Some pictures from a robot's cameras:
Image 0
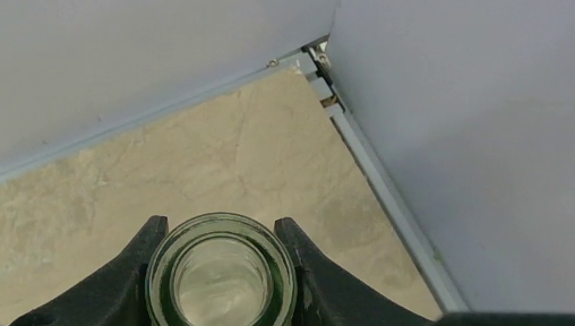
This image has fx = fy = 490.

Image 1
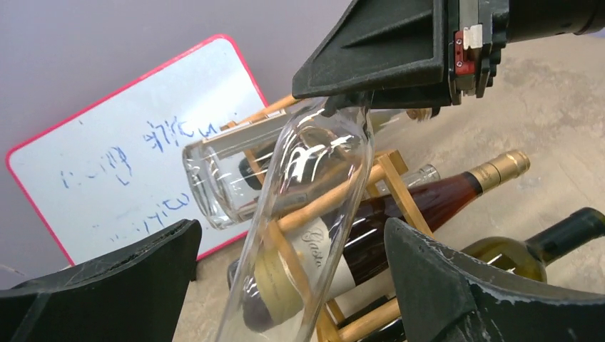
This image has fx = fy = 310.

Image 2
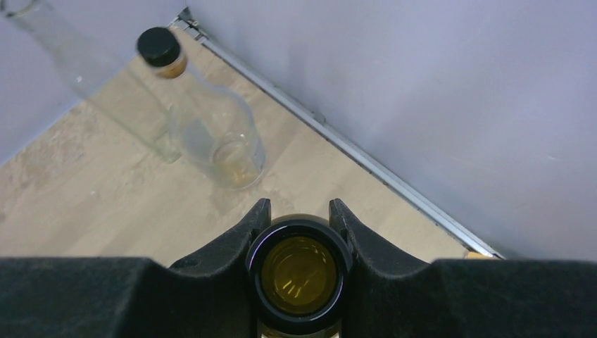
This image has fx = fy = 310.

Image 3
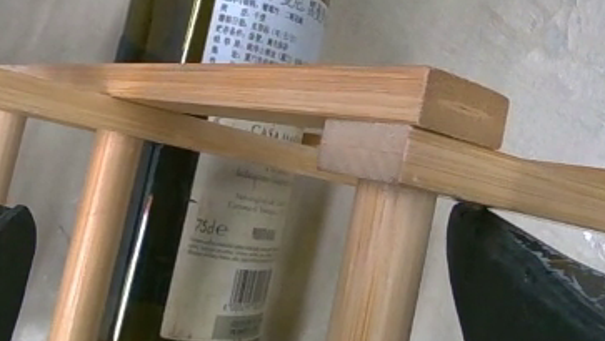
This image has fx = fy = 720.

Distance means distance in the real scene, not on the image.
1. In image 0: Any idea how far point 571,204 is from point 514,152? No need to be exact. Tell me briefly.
About 4 cm.
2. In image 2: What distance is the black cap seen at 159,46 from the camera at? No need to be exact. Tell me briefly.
21 cm, roughly.
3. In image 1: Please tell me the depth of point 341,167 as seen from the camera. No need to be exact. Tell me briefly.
Point 341,167 sits about 16 cm away.
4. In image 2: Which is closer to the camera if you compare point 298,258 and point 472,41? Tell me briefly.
Point 298,258 is nearer.
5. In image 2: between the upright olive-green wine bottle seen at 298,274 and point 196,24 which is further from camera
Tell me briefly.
I'd go with point 196,24.
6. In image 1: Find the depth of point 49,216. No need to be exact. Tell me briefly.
Looks like 50 cm.
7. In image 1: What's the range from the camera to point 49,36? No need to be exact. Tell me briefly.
The camera is 44 cm from point 49,36.
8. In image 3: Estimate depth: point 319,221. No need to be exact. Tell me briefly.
34 cm, roughly.
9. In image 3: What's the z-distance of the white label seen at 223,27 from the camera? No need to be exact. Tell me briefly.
It's about 23 cm away.
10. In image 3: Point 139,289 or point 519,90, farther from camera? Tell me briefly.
I think point 519,90.
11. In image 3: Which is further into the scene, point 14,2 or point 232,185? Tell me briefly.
Point 14,2, I'd say.
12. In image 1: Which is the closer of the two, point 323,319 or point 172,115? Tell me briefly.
Going with point 323,319.
